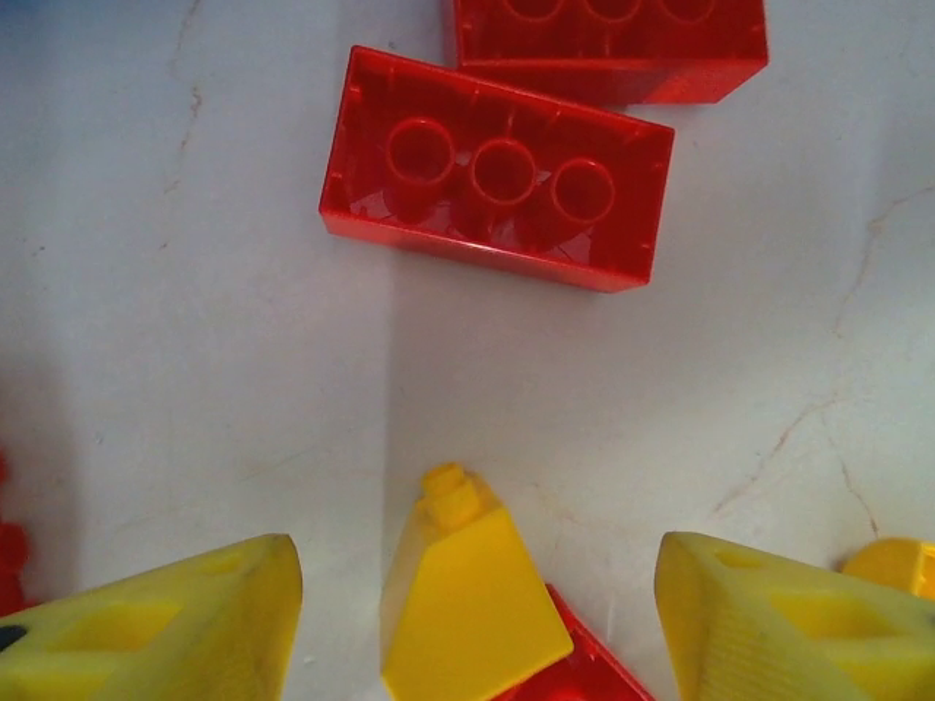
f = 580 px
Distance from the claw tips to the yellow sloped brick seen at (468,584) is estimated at 0.6 centimeters.
